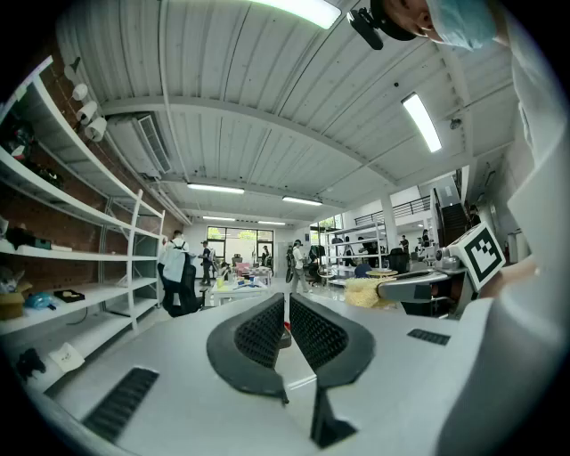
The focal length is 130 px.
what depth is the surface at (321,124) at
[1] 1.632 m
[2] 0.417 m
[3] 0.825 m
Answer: 1
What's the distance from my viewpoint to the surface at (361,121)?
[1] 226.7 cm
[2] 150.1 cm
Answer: 2
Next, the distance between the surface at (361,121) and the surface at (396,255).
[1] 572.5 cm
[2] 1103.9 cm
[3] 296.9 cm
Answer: 3
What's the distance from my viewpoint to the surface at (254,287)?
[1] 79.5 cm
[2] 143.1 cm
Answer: 2
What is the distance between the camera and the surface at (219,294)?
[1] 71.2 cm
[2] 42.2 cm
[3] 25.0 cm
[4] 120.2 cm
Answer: 4
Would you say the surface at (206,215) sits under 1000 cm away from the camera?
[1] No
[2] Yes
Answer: 2
